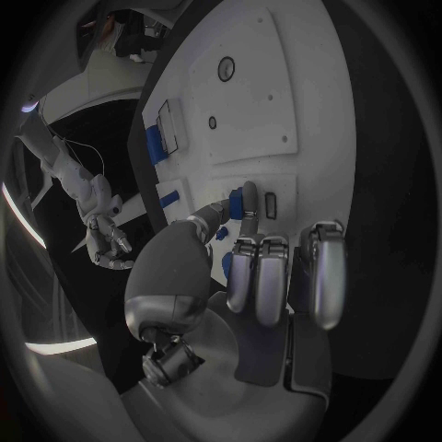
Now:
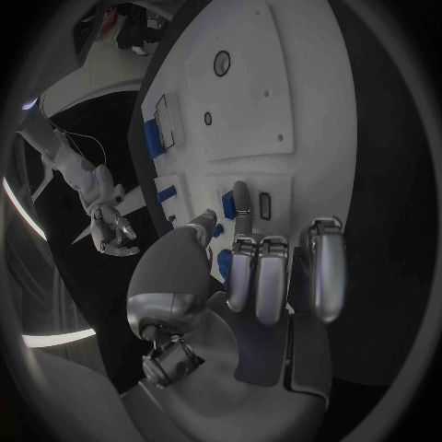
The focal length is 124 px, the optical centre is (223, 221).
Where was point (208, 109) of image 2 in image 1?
[212, 113]
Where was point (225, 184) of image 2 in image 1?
[229, 186]
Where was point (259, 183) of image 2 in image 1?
[264, 184]
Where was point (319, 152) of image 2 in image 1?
[321, 151]
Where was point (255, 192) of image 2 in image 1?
[261, 193]
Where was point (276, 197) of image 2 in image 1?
[282, 196]
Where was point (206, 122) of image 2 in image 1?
[211, 126]
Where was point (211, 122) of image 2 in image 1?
[215, 125]
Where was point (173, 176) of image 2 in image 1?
[176, 181]
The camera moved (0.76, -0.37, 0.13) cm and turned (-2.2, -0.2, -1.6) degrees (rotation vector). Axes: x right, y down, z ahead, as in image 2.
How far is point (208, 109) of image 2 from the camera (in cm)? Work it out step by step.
Match in image 1: (212, 113)
Lens distortion: too large to triangulate
Depth ~ 11.4 cm
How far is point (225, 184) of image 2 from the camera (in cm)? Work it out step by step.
Match in image 1: (229, 186)
Lens distortion: too large to triangulate
Depth ~ 14.5 cm
